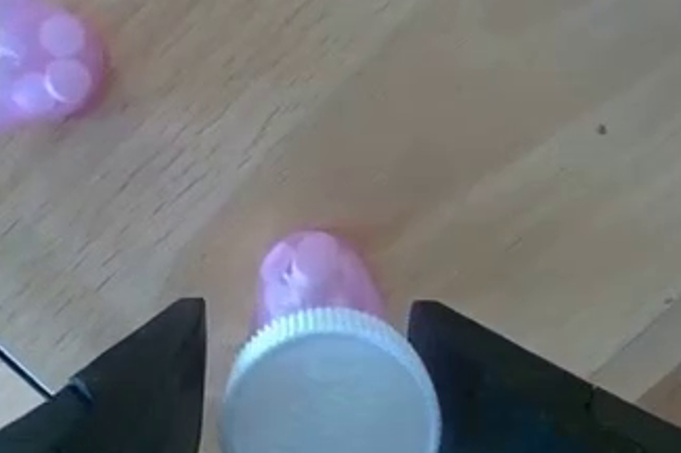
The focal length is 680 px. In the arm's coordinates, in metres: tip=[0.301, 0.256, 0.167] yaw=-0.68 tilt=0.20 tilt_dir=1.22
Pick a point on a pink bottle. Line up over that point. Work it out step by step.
Pink bottle: pixel (321, 399)
Where the gripper would land: (320, 334)
Error right in the picture ≈ 0.000 m
Error up in the picture ≈ 0.002 m
Picture right, in the arm's axes = (cos(yaw), sin(yaw)) = (cos(-0.68), sin(-0.68)) = (0.778, -0.629)
Picture up, in the arm's axes = (-sin(yaw), cos(yaw)) = (0.629, 0.778)
Move = error right × picture right + error up × picture up = 0.000 × (0.778, -0.629) + 0.002 × (0.629, 0.778) = (0.001, 0.002) m
New position = tip + move = (0.301, 0.256) + (0.001, 0.002) = (0.302, 0.258) m
Distance to move = √(0.001² + 0.002²) = 0.002 m
Already lined up (within 0.02 m)? 0.002 < 0.02, so yes
